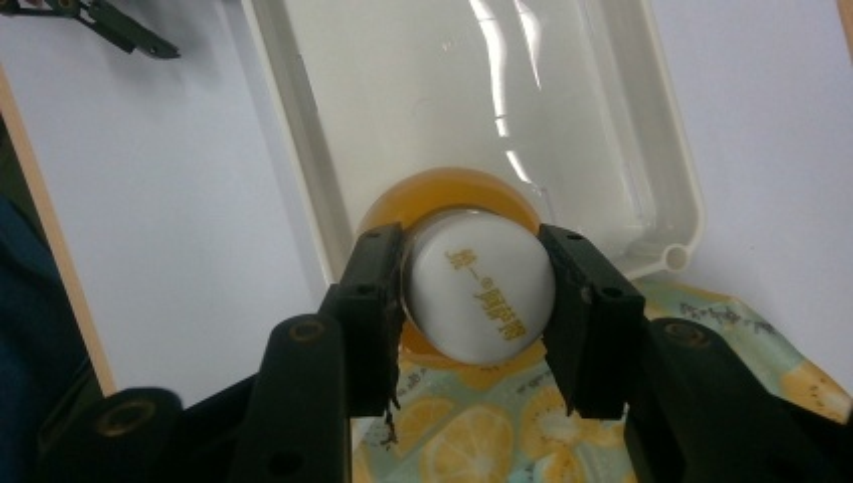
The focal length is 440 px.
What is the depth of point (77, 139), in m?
0.247
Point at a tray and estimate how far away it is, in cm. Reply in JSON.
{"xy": [514, 89], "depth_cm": 26.1}
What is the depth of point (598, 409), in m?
0.082
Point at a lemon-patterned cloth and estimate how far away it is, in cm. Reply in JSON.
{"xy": [487, 429], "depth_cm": 18.6}
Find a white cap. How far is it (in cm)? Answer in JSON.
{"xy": [477, 288], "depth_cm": 9.0}
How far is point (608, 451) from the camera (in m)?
0.254
